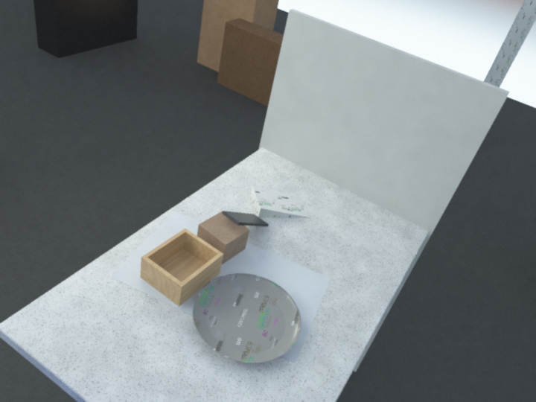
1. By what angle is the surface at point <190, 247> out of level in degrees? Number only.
90
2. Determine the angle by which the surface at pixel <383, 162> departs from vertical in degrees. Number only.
0
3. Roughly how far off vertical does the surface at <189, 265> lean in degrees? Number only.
90
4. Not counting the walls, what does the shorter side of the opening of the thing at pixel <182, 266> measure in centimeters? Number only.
10
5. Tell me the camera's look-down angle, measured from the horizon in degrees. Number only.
37
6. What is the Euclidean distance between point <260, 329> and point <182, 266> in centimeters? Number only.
23
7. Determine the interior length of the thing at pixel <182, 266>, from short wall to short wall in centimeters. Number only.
12
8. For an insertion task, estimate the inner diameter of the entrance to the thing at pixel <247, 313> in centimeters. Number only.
23
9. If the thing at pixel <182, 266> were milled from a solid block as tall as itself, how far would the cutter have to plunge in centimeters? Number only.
5
